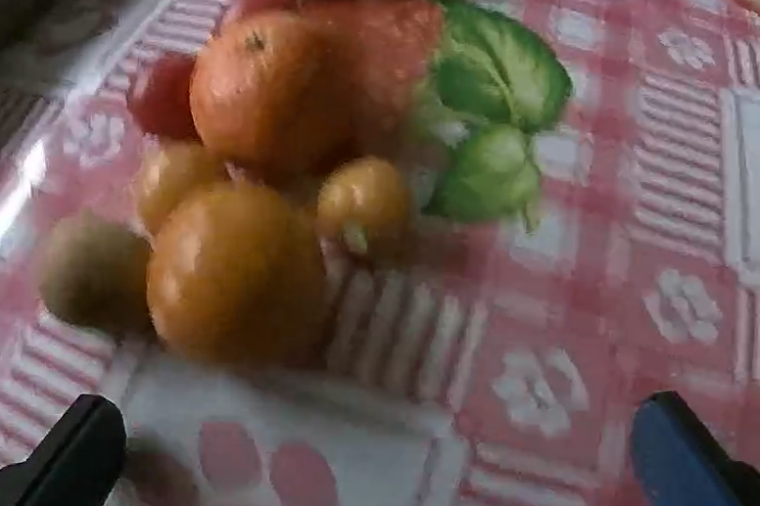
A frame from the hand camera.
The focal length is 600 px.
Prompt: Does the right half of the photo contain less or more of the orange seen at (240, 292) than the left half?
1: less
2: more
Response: 1

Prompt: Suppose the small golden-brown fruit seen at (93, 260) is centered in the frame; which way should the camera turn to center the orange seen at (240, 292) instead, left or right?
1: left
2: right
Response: 2

